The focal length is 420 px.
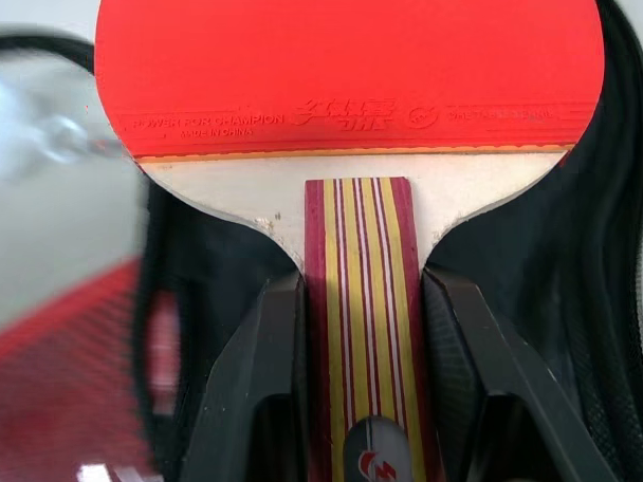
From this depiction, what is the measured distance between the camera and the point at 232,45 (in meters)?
0.107

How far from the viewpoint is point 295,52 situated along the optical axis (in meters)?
0.106

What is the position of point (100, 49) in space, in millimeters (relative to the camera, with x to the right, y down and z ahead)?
(-57, -50, 106)

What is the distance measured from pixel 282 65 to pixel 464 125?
0.160 ft

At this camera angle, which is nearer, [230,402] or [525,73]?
[230,402]

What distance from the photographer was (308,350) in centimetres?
7.7

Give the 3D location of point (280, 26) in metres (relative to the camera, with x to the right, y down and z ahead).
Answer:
(-0.010, -0.055, 0.107)

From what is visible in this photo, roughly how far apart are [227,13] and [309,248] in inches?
2.63

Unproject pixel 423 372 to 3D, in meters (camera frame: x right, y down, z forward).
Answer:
(0.019, 0.024, 0.077)

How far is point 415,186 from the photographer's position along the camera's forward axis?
0.101m

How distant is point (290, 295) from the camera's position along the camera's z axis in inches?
2.91

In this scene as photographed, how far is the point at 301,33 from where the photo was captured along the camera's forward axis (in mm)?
106

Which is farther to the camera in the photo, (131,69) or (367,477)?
(131,69)

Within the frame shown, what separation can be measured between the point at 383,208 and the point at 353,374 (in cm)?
3.8

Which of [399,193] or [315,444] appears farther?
[399,193]

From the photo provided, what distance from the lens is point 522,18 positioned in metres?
0.106

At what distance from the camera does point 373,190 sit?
0.099 metres

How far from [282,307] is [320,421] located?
0.070ft

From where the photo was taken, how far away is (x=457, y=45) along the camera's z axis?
0.351ft

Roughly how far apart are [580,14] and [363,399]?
4.28 inches
